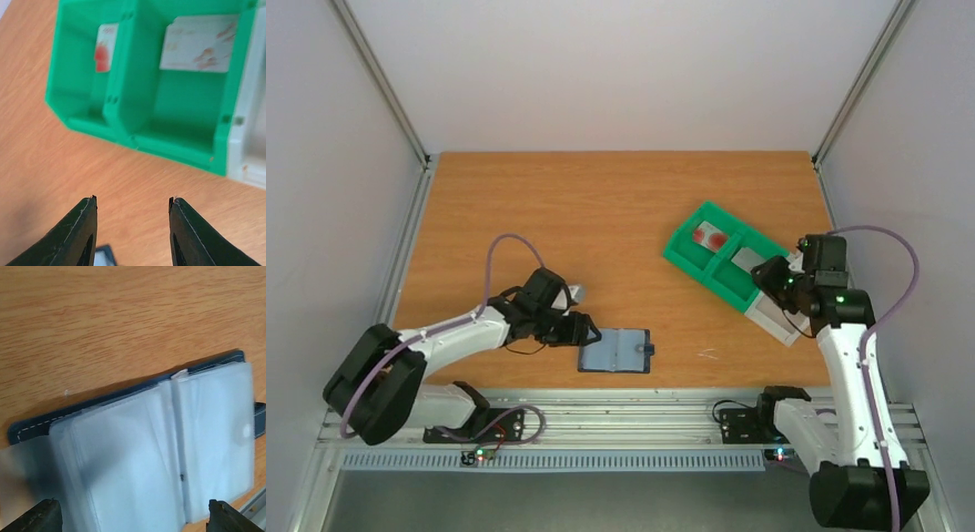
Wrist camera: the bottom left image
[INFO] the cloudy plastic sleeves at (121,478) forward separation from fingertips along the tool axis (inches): 1
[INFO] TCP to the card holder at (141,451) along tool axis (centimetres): 4
